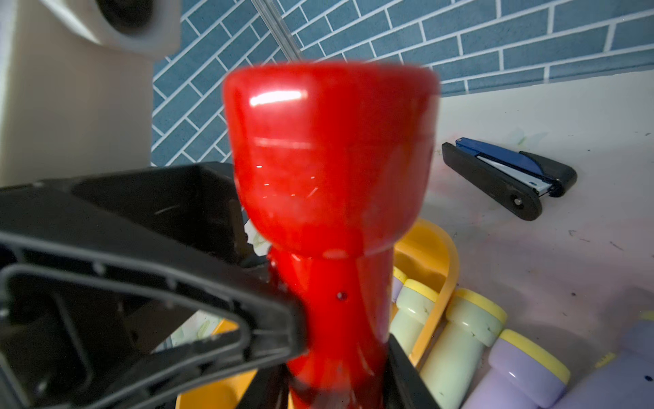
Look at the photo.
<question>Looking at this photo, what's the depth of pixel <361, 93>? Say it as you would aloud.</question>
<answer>forty-four millimetres</answer>
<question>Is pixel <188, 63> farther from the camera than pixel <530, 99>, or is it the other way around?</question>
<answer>pixel <188, 63></answer>
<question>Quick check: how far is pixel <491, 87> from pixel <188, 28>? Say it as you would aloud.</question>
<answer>six hundred sixty-two millimetres</answer>
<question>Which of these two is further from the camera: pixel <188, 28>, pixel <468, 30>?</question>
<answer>pixel <188, 28></answer>
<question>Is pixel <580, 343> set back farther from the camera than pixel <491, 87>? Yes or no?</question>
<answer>no</answer>
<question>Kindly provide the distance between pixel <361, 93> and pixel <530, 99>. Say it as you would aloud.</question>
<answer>four hundred seventy-six millimetres</answer>
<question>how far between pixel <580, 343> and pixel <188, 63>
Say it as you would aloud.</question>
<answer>seven hundred sixty-eight millimetres</answer>
